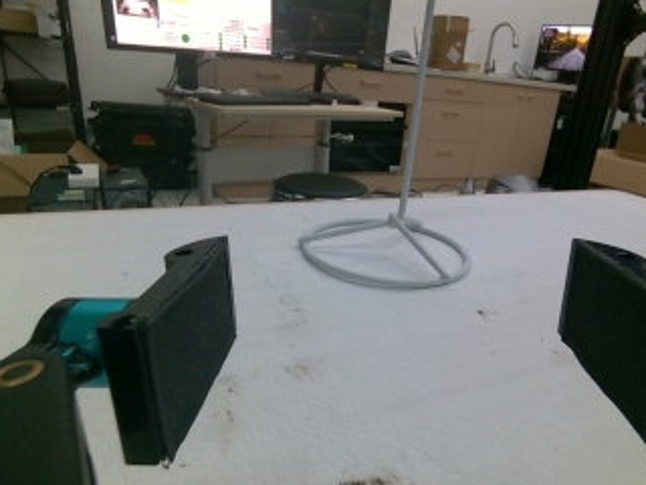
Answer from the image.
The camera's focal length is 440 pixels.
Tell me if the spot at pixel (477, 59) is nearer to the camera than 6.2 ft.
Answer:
no
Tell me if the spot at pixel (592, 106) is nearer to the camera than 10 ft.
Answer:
yes
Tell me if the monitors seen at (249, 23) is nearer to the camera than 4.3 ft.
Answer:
no
